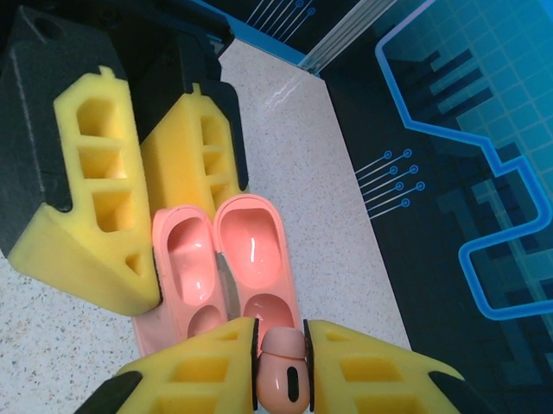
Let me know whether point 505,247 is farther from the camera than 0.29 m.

Yes

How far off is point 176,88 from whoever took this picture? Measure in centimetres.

Close to 10.8 cm.

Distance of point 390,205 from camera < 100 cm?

Yes

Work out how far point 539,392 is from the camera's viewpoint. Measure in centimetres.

Approximately 49.6 cm.

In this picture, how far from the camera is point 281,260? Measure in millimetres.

About 103 mm from the camera.

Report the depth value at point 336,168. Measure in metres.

0.718 m.

